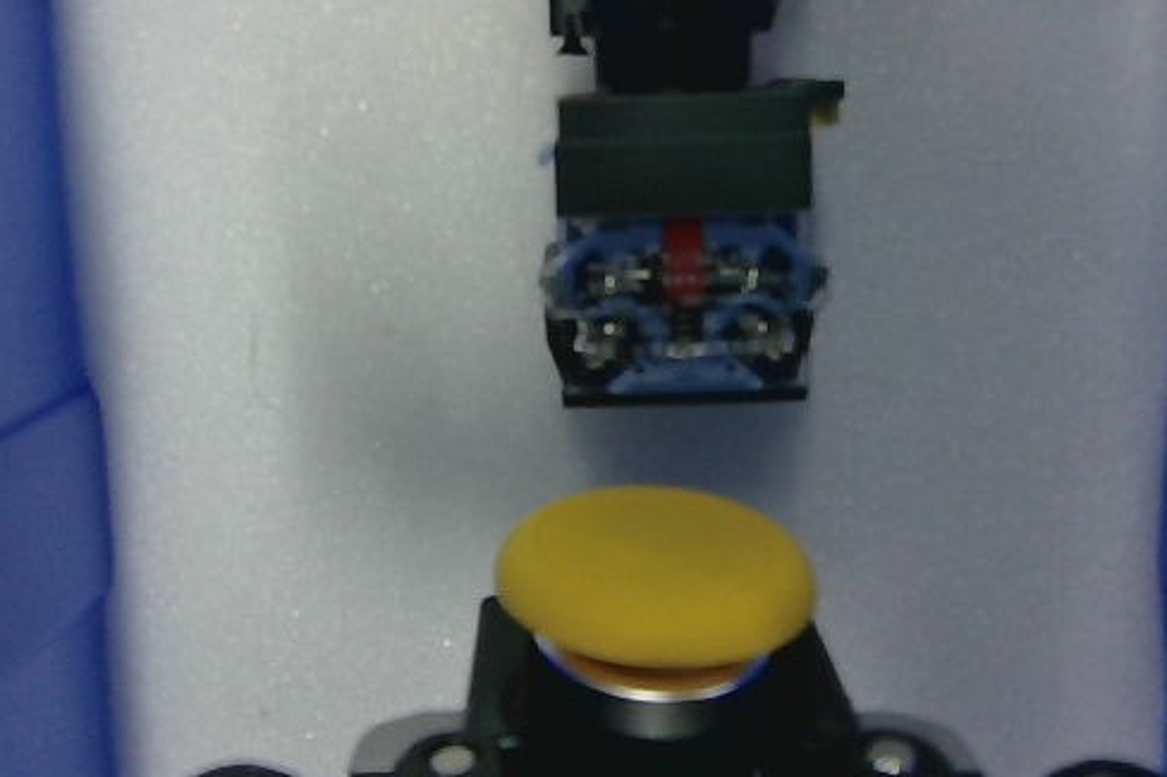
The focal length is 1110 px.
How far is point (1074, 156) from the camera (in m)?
0.166
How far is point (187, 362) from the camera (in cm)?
17.4
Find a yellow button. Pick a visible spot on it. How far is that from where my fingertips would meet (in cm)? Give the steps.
Where the fingertips would meet: pixel (659, 662), depth ~ 16.0 cm
Yellow button: pixel (639, 577), depth ~ 13.1 cm
Ahead = object depth - fingertip depth = 13.1 - 16.0 = -2.9 cm
Right of the fingertips ~ -0.5 cm
Down from the fingertips ~ -2.1 cm
Distance = sqrt(ahead**2 + right**2 + down**2) = sqrt((-2.9)**2 + (-0.5)**2 + (-2.1)**2) = 3.6 cm
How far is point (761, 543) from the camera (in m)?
0.136
